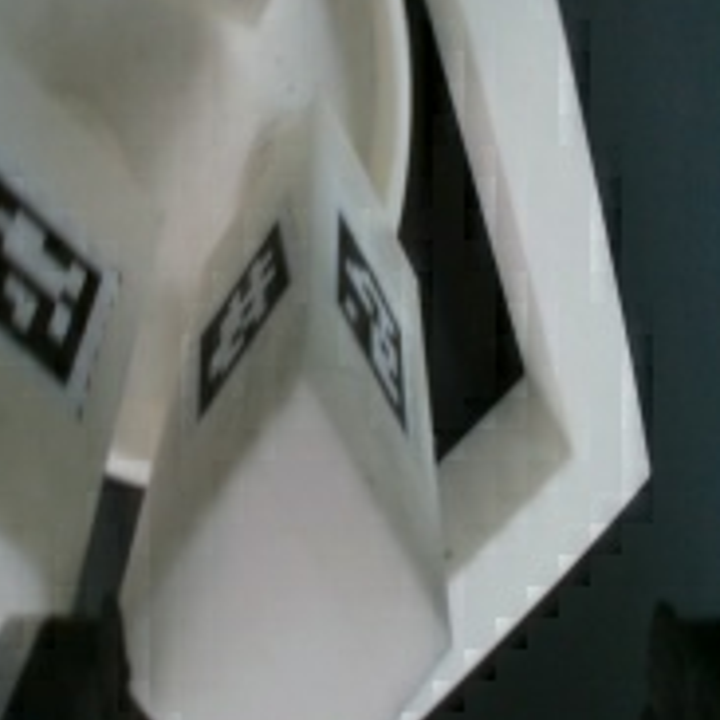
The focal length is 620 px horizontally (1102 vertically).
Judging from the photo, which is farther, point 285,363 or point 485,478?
point 485,478

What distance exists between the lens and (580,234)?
0.515 ft

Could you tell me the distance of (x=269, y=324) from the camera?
95 millimetres

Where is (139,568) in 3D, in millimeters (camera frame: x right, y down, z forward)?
(-32, 17, 89)

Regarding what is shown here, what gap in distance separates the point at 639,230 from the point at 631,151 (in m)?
0.015

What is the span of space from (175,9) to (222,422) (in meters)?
0.077

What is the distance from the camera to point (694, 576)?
238mm

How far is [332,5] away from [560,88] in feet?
0.182

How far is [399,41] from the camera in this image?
144 millimetres

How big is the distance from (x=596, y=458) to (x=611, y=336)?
0.021 metres

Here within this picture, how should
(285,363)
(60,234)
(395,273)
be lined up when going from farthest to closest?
(395,273), (60,234), (285,363)

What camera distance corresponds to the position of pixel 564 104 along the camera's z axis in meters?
0.147

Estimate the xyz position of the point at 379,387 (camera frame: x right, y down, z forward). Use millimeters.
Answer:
(3, 3, 103)

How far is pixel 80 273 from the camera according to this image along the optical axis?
0.109 meters

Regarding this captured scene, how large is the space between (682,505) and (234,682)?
0.194m

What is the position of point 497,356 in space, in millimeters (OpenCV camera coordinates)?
(43, -1, 195)

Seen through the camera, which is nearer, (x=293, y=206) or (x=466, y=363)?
(x=293, y=206)

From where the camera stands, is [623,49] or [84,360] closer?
[84,360]

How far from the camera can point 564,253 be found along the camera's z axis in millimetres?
157

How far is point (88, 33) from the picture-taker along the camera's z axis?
0.472 ft

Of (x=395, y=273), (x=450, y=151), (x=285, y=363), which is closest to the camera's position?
(x=285, y=363)

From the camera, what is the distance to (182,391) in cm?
11.2
